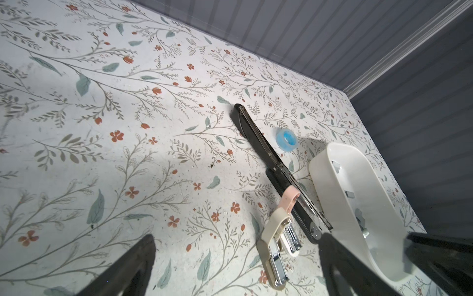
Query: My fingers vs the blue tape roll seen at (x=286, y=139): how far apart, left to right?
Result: Maybe 125 mm right.
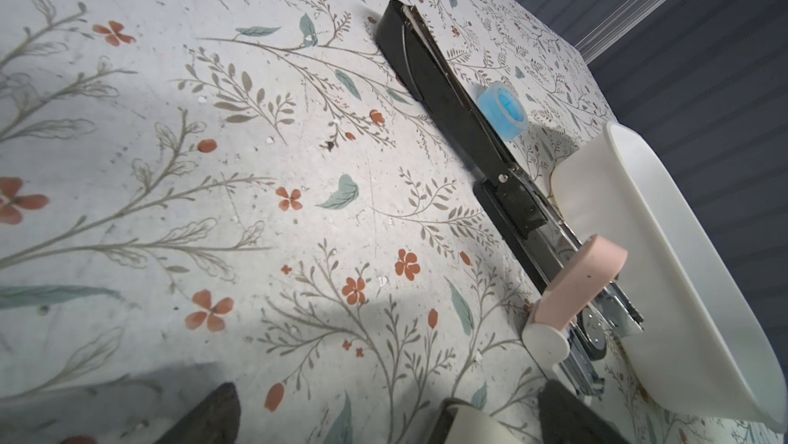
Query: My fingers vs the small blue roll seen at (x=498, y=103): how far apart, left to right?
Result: Maybe 102 mm right.
